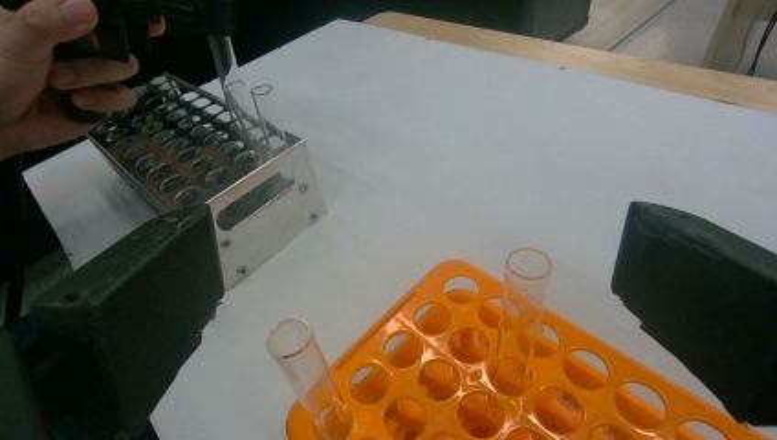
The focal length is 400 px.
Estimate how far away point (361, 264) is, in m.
0.29
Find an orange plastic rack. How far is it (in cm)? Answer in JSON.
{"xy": [418, 393], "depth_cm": 17.4}
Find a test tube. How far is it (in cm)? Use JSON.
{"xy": [292, 345], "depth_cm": 13.3}
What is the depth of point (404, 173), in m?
0.36
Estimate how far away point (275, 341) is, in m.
0.13
